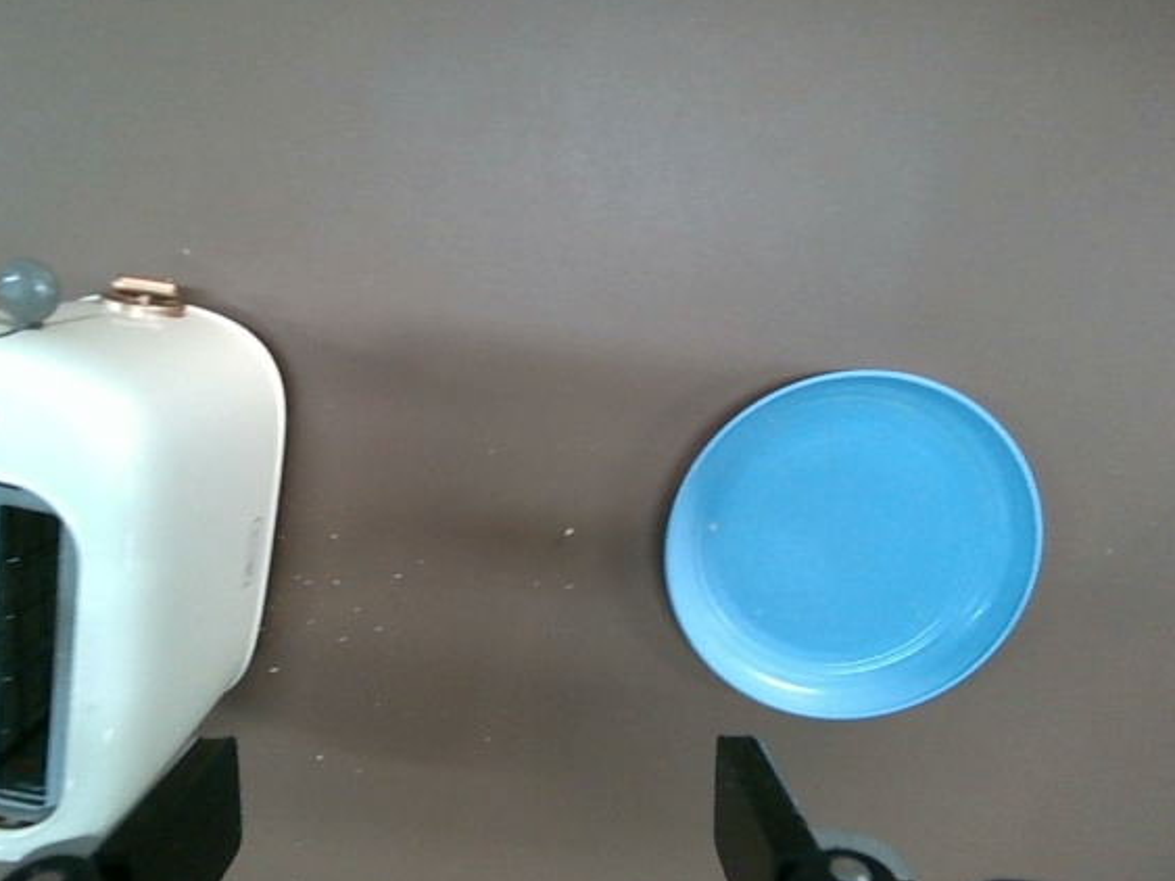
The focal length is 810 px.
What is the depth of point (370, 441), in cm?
45.3
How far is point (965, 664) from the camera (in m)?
0.45
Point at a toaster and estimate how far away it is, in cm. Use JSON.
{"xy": [99, 443], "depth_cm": 28.9}
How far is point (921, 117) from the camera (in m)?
0.40
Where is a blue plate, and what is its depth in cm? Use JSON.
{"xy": [854, 527], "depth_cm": 44.9}
